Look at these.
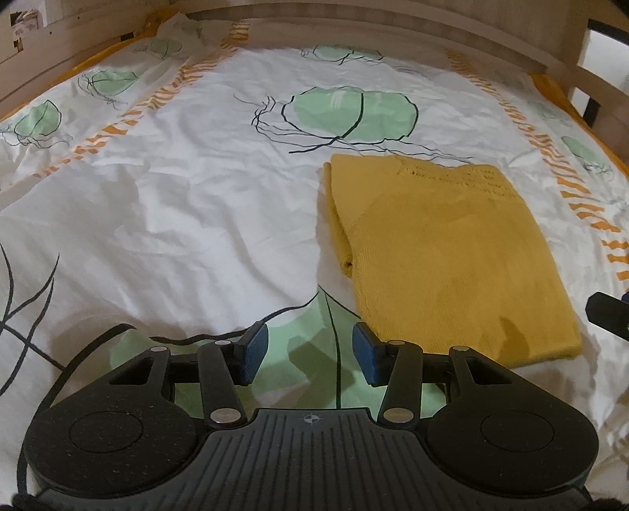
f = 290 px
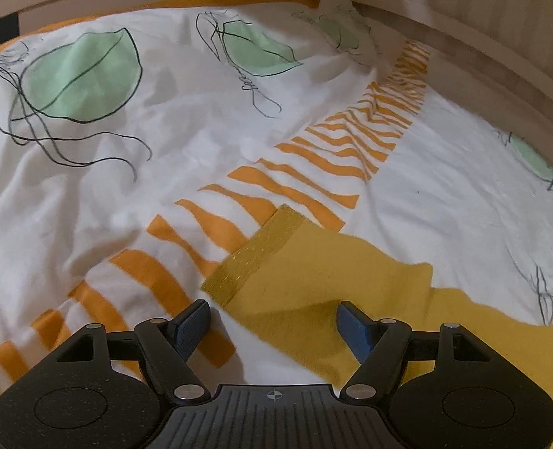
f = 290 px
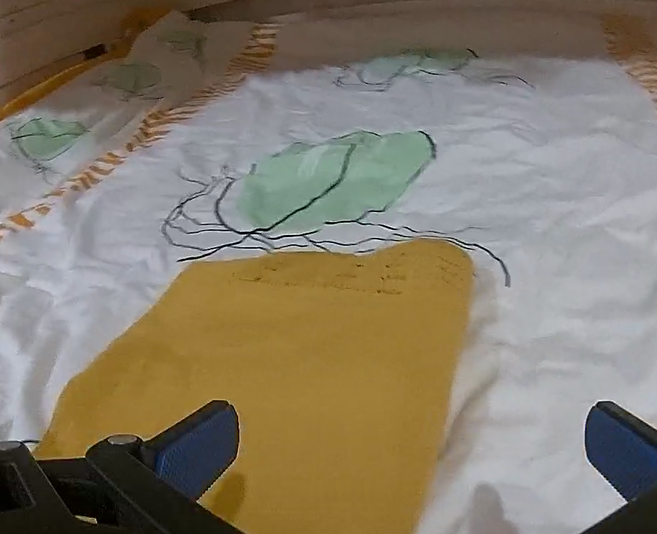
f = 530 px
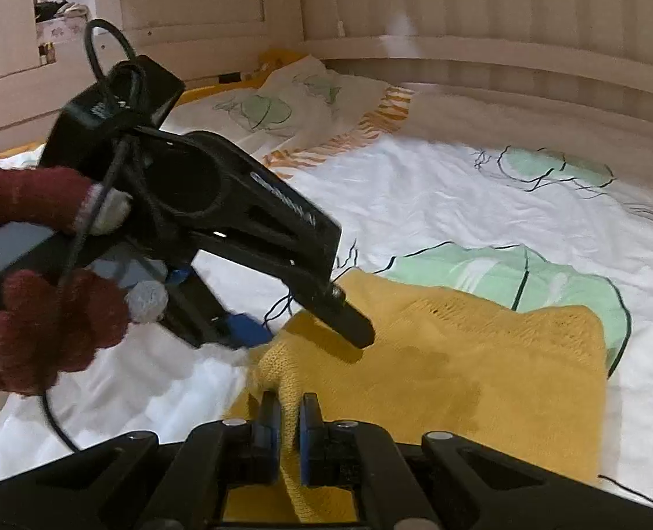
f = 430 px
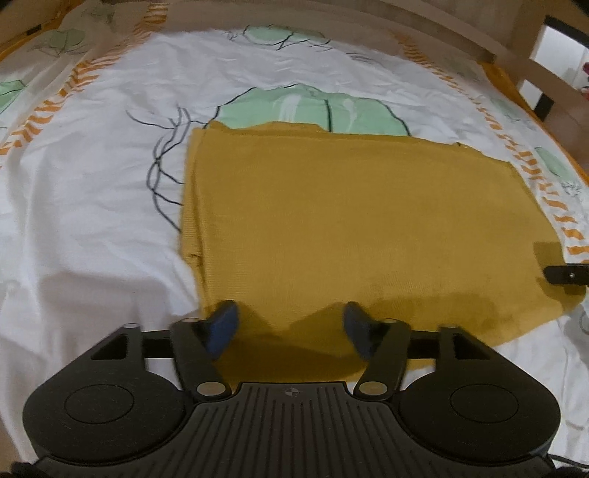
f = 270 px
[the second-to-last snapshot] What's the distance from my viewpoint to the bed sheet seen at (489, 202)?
about 52.9 cm
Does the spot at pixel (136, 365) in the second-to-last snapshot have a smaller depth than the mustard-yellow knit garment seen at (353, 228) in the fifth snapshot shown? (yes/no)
no
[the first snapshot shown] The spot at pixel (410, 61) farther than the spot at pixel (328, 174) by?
about 43.3 cm
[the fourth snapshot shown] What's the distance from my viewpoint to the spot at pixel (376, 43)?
about 108.5 cm
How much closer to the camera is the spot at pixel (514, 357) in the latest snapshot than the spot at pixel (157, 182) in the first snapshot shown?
15.2 cm
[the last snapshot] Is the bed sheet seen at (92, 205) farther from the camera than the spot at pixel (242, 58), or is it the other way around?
the spot at pixel (242, 58)
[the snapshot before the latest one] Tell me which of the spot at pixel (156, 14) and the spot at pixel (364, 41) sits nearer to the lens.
the spot at pixel (156, 14)
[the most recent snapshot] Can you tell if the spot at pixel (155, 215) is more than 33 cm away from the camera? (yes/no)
no
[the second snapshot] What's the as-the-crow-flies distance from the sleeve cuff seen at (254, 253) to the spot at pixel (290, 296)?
about 3.1 cm
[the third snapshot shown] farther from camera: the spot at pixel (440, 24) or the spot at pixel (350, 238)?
the spot at pixel (440, 24)
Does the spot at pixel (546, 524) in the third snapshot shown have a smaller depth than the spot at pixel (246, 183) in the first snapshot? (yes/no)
yes
